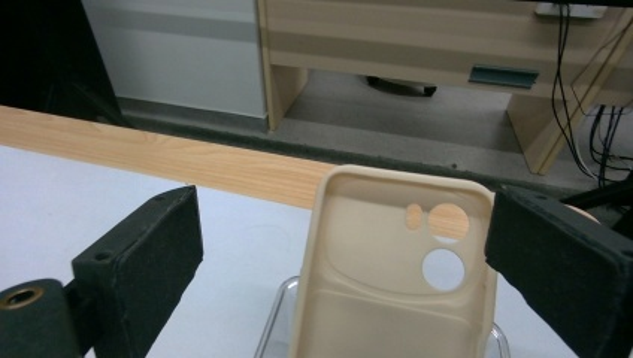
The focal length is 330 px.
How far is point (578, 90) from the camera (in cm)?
109.4
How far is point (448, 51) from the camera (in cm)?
113.9
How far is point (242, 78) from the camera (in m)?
1.403
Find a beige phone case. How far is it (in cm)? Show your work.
Position in the image: (388, 297)
Edges: (303, 259), (496, 281)
Size in pixels = √((496 − 303)² + (281 − 259)²) = 194 px
True size ≈ 8.3 cm
Depth = focal length × true size ÷ size in pixels = 330 × 8.3 ÷ 194 = 14.1 cm
